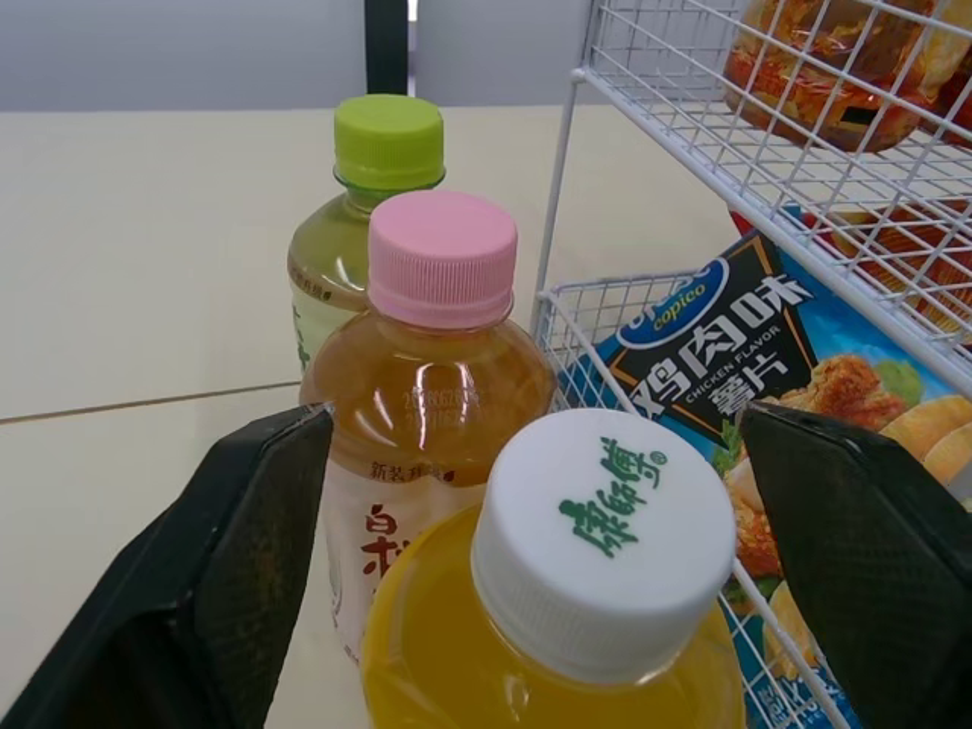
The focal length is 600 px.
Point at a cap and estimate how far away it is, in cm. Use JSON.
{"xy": [605, 538], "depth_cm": 6.5}
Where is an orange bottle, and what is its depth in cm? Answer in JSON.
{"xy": [430, 380], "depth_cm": 12.7}
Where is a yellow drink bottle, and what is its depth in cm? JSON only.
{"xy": [552, 608], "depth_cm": 6.2}
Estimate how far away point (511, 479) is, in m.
0.070
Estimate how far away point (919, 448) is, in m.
0.163
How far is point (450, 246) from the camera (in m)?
0.111
